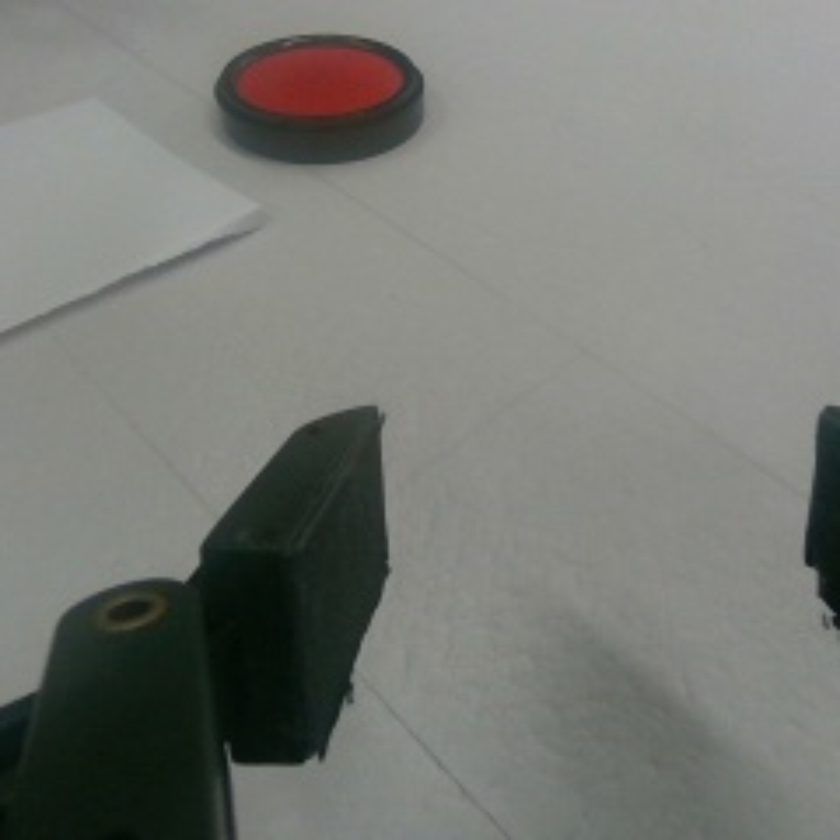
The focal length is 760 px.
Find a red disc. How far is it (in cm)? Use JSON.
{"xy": [323, 78], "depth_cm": 25.7}
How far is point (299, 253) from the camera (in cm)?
21.2
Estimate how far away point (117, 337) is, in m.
0.186
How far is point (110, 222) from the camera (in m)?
0.216
